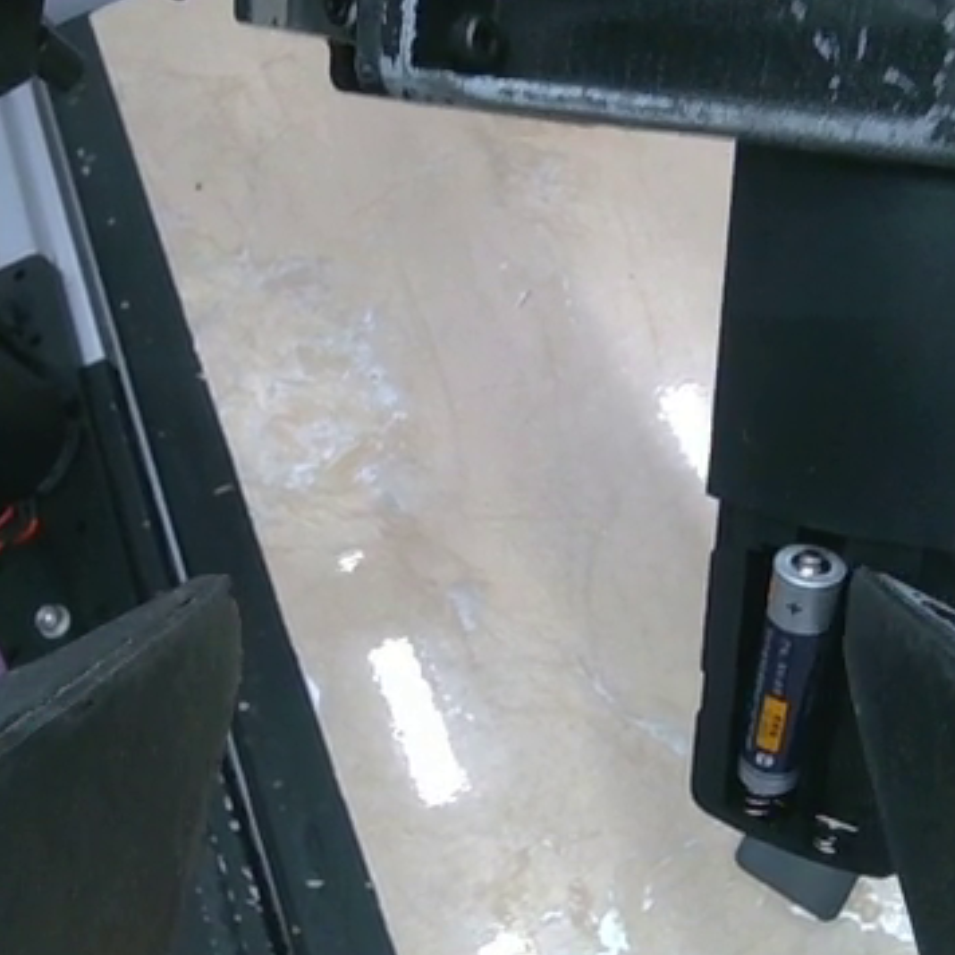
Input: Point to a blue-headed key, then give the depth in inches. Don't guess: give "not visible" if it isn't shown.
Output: not visible
